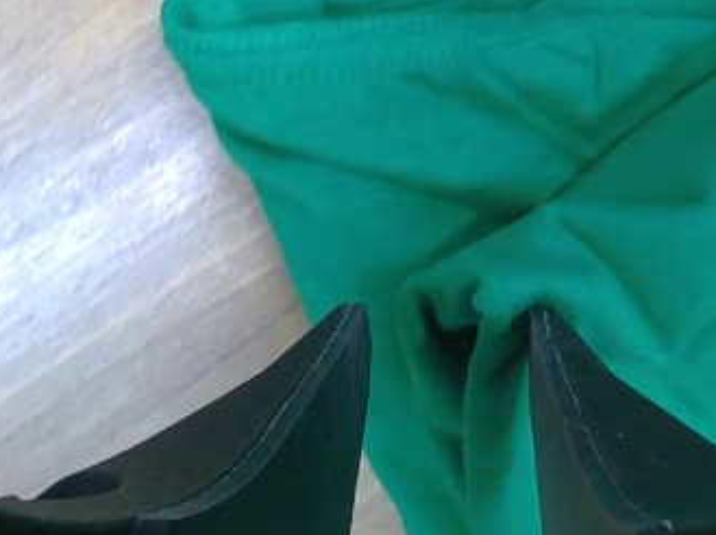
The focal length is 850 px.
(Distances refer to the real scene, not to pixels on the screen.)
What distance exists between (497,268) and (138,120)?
86mm

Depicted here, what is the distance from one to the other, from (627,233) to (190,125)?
0.326 feet

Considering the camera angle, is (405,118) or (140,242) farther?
(140,242)

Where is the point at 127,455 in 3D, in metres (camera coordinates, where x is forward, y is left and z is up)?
(0.090, 0.023, -0.019)

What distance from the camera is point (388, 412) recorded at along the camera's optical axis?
0.201m

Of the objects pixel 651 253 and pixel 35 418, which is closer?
pixel 651 253

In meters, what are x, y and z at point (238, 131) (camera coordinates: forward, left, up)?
(0.176, 0.024, 0.028)

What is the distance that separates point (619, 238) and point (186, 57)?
9.5 centimetres

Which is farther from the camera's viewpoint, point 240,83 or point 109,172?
point 109,172

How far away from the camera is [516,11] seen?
0.616 feet

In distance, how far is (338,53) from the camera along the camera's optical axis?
0.167 metres

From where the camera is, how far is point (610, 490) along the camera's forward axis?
0.069m

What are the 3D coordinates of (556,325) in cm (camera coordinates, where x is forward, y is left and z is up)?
(13.0, -3.1, -0.9)

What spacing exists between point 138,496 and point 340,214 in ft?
0.384

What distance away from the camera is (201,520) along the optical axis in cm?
6.5

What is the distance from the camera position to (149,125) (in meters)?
0.194

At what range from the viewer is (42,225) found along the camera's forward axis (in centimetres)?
19.8

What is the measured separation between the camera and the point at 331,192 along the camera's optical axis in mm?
182

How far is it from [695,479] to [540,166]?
120mm

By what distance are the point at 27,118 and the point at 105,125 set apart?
1.6 cm

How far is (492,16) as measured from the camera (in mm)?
176
